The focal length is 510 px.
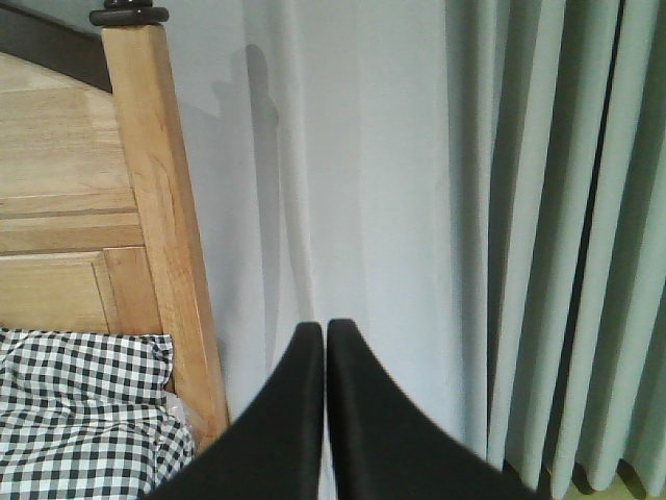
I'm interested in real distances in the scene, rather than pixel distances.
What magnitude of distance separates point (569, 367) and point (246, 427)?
1070mm

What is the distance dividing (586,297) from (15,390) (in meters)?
0.921

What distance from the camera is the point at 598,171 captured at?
2.828 feet

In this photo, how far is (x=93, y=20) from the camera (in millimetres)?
602

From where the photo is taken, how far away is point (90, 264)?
75.0 cm

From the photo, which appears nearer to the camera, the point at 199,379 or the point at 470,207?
the point at 199,379

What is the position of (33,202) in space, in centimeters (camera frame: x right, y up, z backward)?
(-39.9, 3.4, -71.9)

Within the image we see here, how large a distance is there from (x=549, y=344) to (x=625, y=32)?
21.78 inches

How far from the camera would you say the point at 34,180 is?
70.8cm

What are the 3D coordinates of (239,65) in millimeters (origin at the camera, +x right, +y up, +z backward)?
(-125, 244, -780)

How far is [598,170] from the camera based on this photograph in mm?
862

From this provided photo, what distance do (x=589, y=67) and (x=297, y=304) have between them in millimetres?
592

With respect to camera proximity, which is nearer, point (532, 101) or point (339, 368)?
point (339, 368)

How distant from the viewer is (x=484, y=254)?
2.969 ft

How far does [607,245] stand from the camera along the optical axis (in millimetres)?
899

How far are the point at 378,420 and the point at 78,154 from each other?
2.336 ft

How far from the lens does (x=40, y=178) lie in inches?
27.84

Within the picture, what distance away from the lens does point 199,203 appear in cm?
84.2

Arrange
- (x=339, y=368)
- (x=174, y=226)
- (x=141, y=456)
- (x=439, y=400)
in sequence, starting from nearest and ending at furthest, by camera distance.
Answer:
(x=339, y=368) < (x=141, y=456) < (x=174, y=226) < (x=439, y=400)

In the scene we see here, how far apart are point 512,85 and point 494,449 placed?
0.726 m

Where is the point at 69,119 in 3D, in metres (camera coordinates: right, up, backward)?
(-0.330, 0.141, -0.678)

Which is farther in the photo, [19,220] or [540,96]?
[540,96]

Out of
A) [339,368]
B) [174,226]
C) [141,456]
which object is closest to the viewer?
[339,368]
